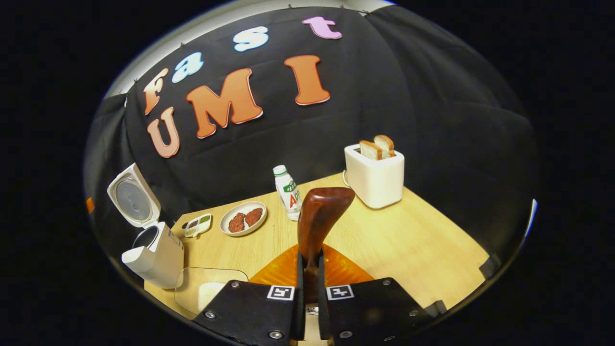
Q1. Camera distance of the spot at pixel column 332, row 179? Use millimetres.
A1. 671

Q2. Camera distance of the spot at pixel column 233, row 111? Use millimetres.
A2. 593

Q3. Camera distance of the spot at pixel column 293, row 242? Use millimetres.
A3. 382

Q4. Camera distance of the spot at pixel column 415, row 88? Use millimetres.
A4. 524

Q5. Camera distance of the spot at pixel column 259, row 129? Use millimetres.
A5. 652

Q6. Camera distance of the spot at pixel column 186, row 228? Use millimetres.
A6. 526

